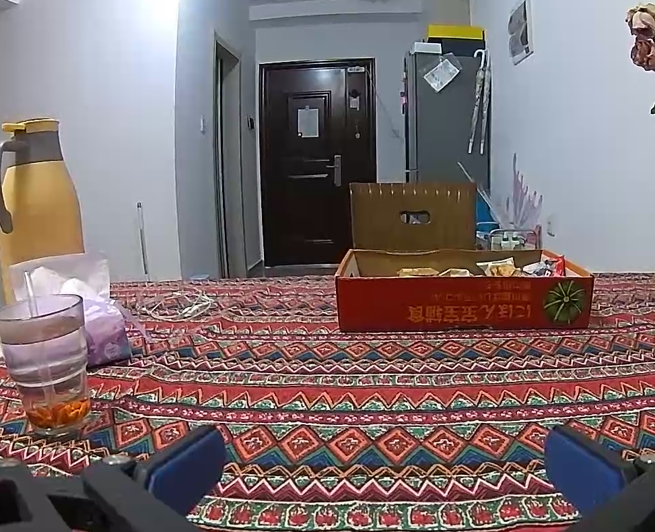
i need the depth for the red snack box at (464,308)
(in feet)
2.0 ft
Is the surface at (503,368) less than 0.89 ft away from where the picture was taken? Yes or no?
No
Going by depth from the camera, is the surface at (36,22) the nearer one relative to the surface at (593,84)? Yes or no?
No
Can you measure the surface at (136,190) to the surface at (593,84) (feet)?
8.5 ft
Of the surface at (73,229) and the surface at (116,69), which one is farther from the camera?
The surface at (116,69)
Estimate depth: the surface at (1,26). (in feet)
9.3 ft
